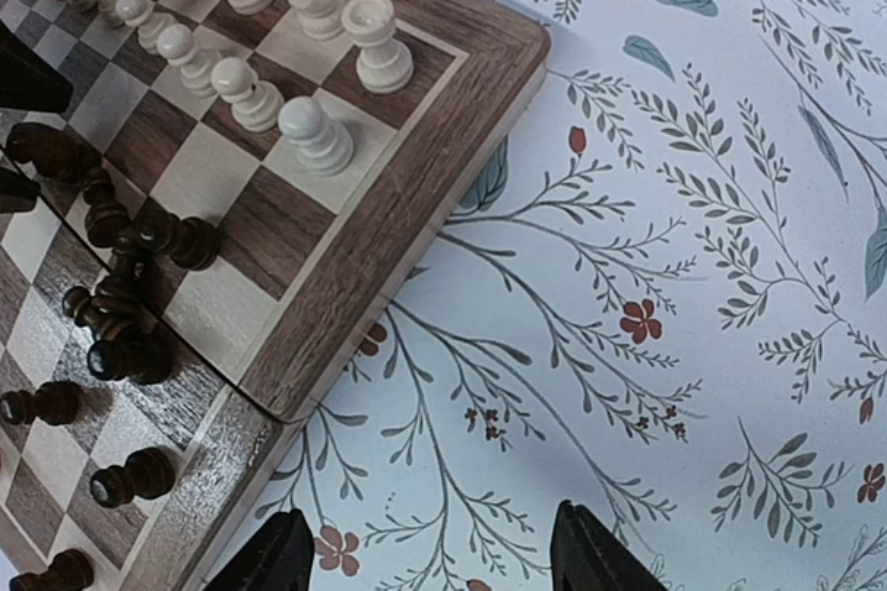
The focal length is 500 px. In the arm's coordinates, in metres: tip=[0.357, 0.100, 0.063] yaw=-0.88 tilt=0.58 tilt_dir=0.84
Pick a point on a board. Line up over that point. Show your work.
Board: at (317, 249)
Where the gripper would land: (445, 468)
Error right in the image ≈ -0.033 m
Error up in the image ≈ 0.066 m
Image right, in the arm's axes = (cos(yaw), sin(yaw)) = (cos(-0.88), sin(-0.88)) = (0.637, -0.771)
Image up, in the arm's axes = (-sin(yaw), cos(yaw)) = (0.771, 0.637)
Move = error right × image right + error up × image up = -0.033 × (0.637, -0.771) + 0.066 × (0.771, 0.637) = (0.030, 0.067) m
New position = tip + move = (0.357, 0.100) + (0.030, 0.067) = (0.387, 0.167) m
Distance to move = √(0.030² + 0.067²) = 0.073 m
Lined up before moving (within 0.02 m)? 0.073 ≥ 0.02, so no
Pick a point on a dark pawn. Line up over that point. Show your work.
Dark pawn: at (148, 476)
Where the gripper would land: (445, 468)
Error right in the image ≈ -0.085 m
Error up in the image ≈ 0.000 m
Image right, in the arm's axes = (cos(yaw), sin(yaw)) = (cos(-0.88), sin(-0.88)) = (0.637, -0.771)
Image up, in the arm's axes = (-sin(yaw), cos(yaw)) = (0.771, 0.637)
Move = error right × image right + error up × image up = -0.085 × (0.637, -0.771) + 0.000 × (0.771, 0.637) = (-0.054, 0.066) m
New position = tip + move = (0.357, 0.100) + (-0.054, 0.066) = (0.303, 0.166) m
Distance to move = √((-0.054)² + 0.066²) = 0.085 m
Lined up before moving (within 0.02 m)? 0.085 ≥ 0.02, so no
